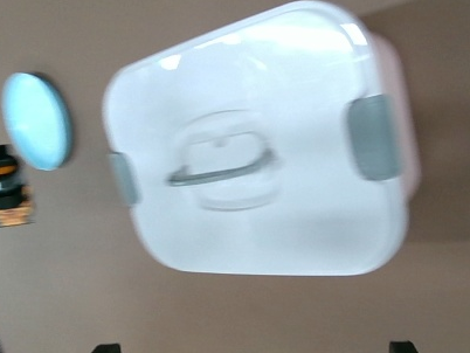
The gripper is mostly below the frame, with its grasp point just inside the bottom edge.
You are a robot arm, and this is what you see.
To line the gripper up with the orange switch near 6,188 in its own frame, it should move 0.253 m to the left and 0.027 m up.
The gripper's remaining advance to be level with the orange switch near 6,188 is 0.272 m.
